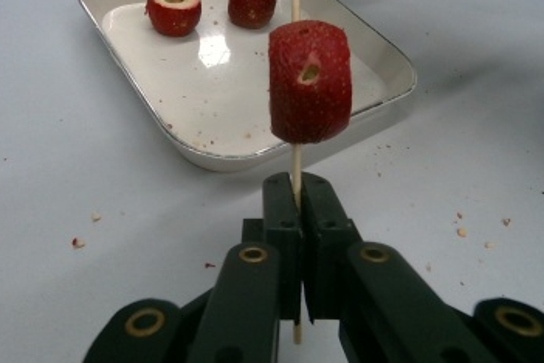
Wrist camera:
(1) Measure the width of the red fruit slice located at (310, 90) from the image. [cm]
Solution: Approx. 1.8 centimetres.
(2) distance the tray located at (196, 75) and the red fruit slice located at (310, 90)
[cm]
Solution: Approx. 11.5 centimetres.
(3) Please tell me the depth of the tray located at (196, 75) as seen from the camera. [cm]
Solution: Approx. 17.5 centimetres.
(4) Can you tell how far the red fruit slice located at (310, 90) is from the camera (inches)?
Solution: Approx. 3.0 inches.
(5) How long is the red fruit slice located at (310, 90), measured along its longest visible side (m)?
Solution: Approx. 0.028 metres.
